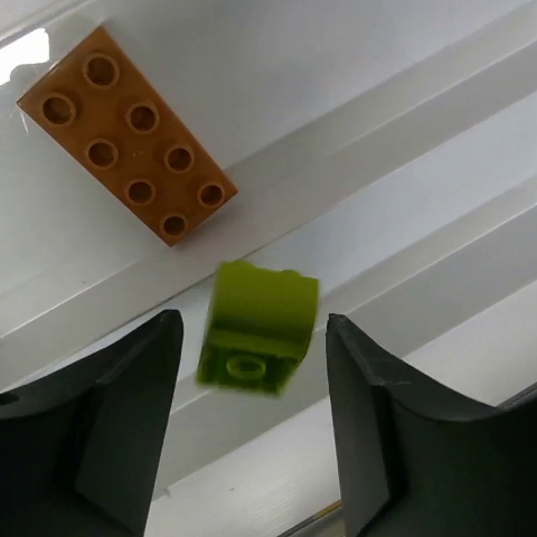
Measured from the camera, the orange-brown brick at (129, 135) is 0.130 metres away.
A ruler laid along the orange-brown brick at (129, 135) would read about 0.062 metres.
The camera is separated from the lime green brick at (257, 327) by 0.136 metres.
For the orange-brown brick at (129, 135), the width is 0.031 metres.
